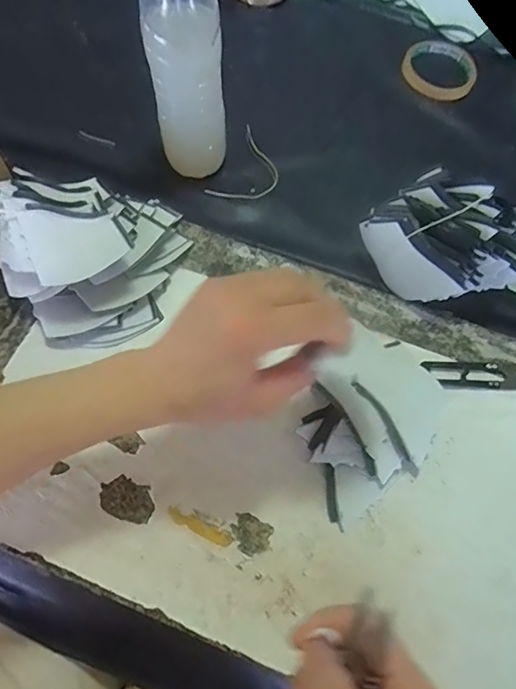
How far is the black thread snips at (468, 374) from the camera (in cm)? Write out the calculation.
Opposite edges: (422, 367), (515, 370)
True size ≈ 7.7 cm
Apparent size = √((515 − 422)² + (370 − 367)²) = 93 px
Focal length ≈ 490 px
Depth = focal length × true size / apparent size = 490 × 7.7 / 93 = 40.6 cm
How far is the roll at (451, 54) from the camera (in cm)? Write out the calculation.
Opposite edges: (401, 70), (477, 70)
True size ≈ 9.1 cm
Apparent size = 477 − 401 = 76 px
Depth = focal length × true size / apparent size = 490 × 9.1 / 76 = 58.7 cm
